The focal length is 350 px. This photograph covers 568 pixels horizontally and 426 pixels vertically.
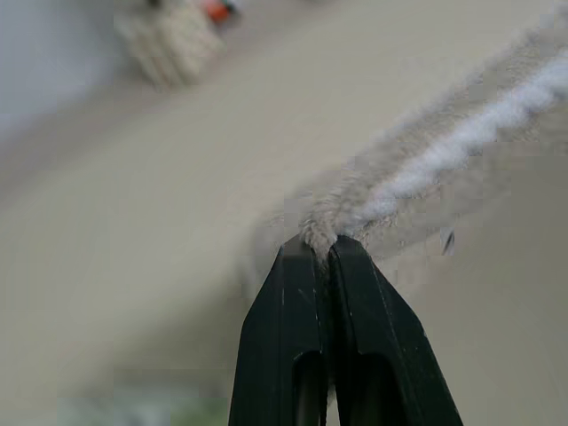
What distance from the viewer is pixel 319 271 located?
8.1 cm

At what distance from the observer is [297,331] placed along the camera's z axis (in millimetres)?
62

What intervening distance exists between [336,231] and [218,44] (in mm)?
457

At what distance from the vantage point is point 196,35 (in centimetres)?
43.7

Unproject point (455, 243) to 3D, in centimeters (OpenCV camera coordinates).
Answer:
(7.2, 1.2, 14.7)

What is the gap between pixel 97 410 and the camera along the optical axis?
17.3 centimetres

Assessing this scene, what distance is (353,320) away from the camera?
0.06 metres

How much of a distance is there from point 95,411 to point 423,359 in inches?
7.07

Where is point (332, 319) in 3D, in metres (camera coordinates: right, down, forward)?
(0.010, 0.021, 0.072)

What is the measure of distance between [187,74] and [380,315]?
17.26 inches

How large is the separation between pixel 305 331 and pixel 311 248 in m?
0.03

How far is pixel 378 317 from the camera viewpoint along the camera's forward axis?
64mm

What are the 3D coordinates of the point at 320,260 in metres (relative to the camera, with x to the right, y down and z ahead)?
(0.009, 0.011, 0.083)

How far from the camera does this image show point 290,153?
0.958 ft

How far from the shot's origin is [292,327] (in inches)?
2.46

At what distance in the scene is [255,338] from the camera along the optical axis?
0.06 metres
